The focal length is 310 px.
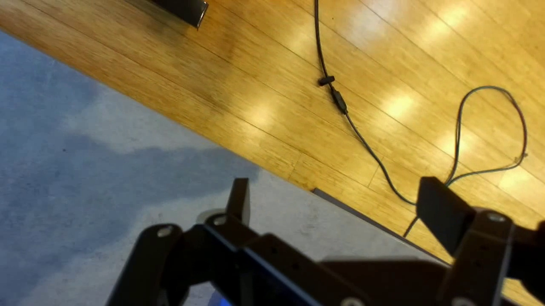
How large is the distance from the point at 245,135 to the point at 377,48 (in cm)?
55.3

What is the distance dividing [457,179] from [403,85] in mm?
455

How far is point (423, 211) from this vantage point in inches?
6.13

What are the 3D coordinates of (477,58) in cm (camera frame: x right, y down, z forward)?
(77.5, -36.8, 119.4)

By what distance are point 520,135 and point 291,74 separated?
1018 millimetres

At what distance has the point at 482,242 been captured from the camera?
94mm

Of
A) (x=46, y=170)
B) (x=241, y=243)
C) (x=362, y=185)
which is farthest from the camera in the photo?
(x=362, y=185)

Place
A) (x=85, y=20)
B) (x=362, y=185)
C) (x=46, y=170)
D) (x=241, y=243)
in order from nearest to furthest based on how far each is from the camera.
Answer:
(x=241, y=243)
(x=46, y=170)
(x=85, y=20)
(x=362, y=185)

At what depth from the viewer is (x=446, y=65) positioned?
116.4cm

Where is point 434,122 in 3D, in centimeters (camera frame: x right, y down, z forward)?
(60.3, -12.3, 118.3)

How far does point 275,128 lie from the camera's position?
1.05 meters

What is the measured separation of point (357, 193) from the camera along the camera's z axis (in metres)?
1.15

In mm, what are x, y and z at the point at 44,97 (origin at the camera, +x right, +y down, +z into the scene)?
(-157, -39, 214)

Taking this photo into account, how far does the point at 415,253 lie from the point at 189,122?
2.644ft

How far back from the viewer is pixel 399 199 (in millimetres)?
1200

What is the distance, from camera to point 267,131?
1.04m

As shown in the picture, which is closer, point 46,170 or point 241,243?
point 241,243

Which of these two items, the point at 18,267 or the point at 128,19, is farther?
the point at 128,19

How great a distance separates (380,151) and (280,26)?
0.56m

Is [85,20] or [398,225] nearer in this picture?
[85,20]

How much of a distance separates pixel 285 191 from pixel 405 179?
1.04 meters

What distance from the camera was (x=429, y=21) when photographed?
1.12 meters

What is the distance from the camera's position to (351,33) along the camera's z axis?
41.70 inches
